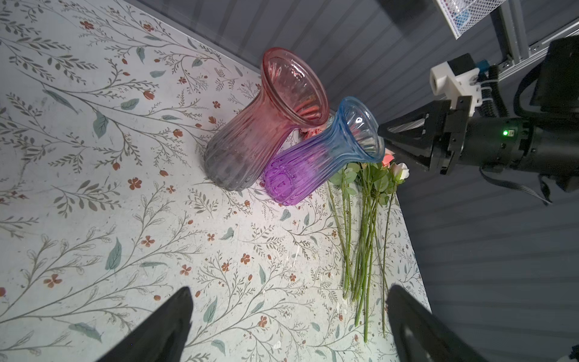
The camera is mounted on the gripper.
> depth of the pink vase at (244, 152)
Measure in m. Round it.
0.29 m.
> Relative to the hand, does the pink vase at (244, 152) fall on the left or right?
Left.
